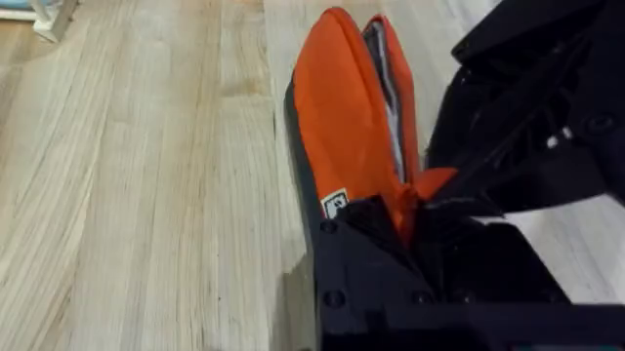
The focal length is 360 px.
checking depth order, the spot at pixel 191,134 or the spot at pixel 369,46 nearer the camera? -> The spot at pixel 369,46
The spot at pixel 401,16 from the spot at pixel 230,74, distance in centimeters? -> 21.7 centimetres
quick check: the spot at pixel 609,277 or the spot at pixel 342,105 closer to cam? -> The spot at pixel 342,105
